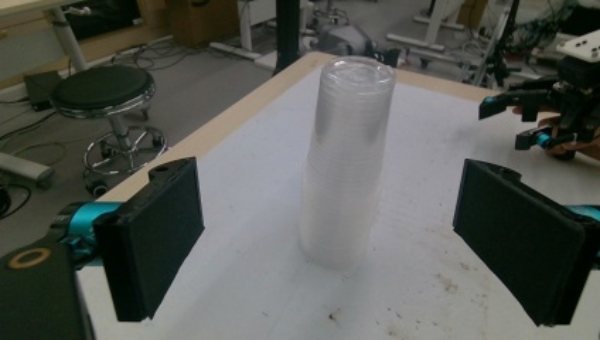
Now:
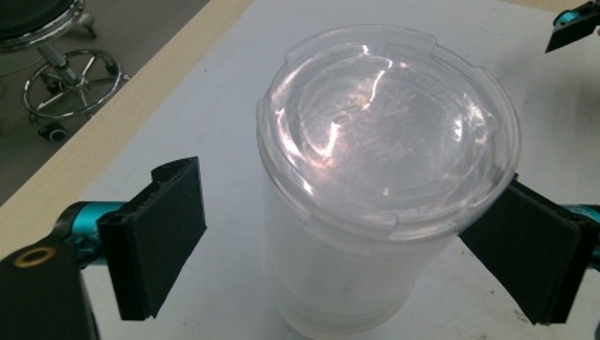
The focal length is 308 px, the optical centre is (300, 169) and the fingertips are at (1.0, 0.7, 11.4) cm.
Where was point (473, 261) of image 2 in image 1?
[434, 235]
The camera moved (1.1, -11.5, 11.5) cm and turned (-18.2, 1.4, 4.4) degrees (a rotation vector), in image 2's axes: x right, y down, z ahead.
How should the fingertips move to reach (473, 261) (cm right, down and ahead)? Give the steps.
Same point in image 1: (434, 235)
Lens distortion: small
With the camera's turn undone = (434, 235) rotated by (18.2, -1.4, -4.4) degrees = (424, 126)
Shift in y = 126 − 261 = -135 px
Pixels from centre = 126 − 169 = -43 px
Depth = (focal length × move down − pixels from centre × move ahead) ÷ shift = (308 × (-11.5) − (-43) × 11.5) ÷ (-135) = (-3542 − (-494.5)) ÷ (-135) = -3047.5 ÷ (-135) = 22.6 cm
Right of the camera = (x − centre x) × depth ÷ focal length = (473 − 300) × 22.6 ÷ 308 = 12.7 cm
Down from the camera = (y − centre y) × depth ÷ focal length = (261 − 169) × 22.6 ÷ 308 = 6.8 cm
Offset = (right, down, depth) − fingertips = (12.7, 6.8, 22.6) − (1.0, 0.7, 11.4) = (11.7, 6.1, 11.2) cm
Would the fingertips close on that exact spot? no
